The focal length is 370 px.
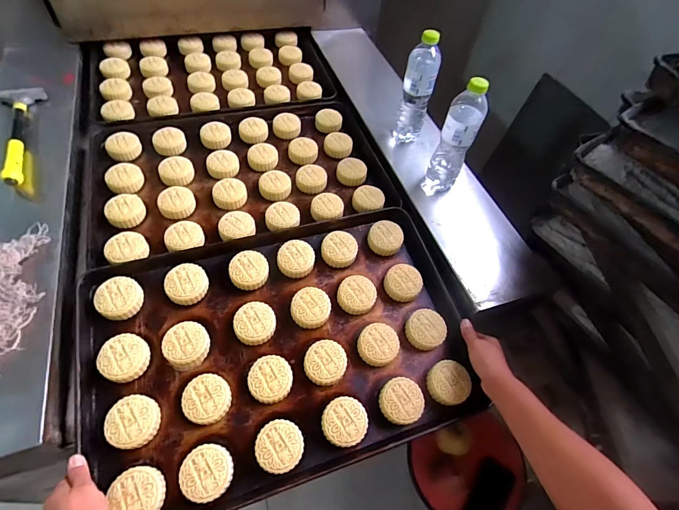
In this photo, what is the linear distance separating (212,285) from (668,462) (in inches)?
34.92

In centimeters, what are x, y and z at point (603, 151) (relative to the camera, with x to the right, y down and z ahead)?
(46.5, -18.2, 64.2)

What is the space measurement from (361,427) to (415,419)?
0.271 ft

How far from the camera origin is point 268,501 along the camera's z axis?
3.871 ft

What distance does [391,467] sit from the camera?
1.24m

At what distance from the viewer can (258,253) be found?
0.65 m

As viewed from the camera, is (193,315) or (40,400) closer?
(40,400)

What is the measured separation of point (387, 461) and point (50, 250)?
1158 millimetres

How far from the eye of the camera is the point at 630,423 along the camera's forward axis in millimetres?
703

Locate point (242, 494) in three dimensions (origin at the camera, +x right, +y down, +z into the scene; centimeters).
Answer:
(-13.3, 32.9, 50.3)

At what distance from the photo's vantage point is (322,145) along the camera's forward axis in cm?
86.6

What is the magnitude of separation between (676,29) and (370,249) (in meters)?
0.82

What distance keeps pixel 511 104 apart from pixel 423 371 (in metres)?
1.16

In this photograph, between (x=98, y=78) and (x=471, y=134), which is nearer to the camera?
(x=471, y=134)

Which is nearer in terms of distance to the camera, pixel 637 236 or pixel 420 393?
pixel 420 393

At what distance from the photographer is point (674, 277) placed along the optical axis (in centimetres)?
61.1

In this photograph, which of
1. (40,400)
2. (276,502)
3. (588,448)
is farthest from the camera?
(276,502)

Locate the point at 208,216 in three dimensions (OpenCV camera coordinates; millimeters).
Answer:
(-263, -76, 734)

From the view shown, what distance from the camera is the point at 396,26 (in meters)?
1.60

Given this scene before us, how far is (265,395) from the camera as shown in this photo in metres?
0.54

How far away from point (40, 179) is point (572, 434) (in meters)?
0.97

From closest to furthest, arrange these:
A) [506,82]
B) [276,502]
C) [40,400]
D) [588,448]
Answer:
1. [588,448]
2. [40,400]
3. [276,502]
4. [506,82]

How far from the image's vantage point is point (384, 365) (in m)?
0.61
